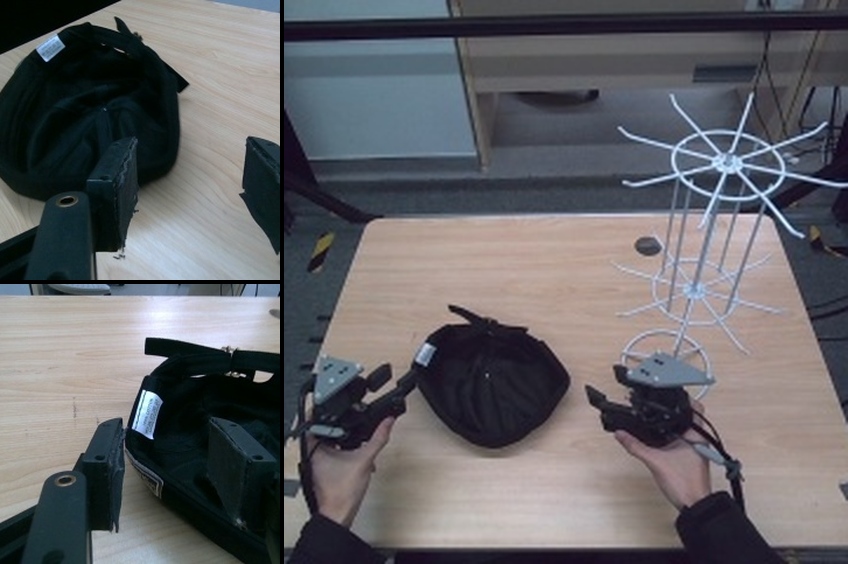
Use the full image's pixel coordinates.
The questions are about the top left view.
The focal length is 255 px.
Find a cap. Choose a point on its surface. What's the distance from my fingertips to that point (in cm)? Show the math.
Where the fingertips would meet: at (189, 154), depth ≈ 11.2 cm
Cap: at (81, 102), depth ≈ 26.6 cm
Ahead = object depth − fingertip depth = 26.6 − 11.2 = 15.4 cm
Right of the fingertips ≈ -10.2 cm
Down from the fingertips ≈ -4.6 cm
Distance = √(ahead² + right² + down²) = √(15.4² + (-10.2)² + (-4.6)²) = 19.0 cm
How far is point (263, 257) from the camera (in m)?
0.168
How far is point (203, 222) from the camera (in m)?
0.189
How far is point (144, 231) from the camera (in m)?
0.188
